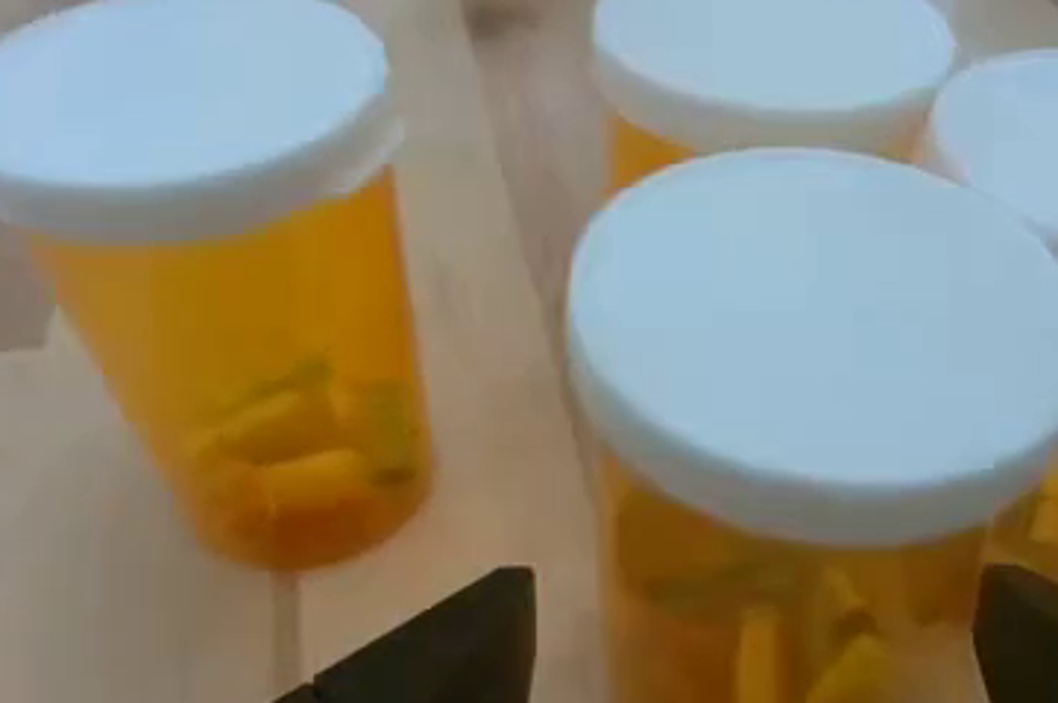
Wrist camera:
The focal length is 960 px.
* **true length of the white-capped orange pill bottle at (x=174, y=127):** 73 millimetres.
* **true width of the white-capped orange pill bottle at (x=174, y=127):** 41 millimetres.
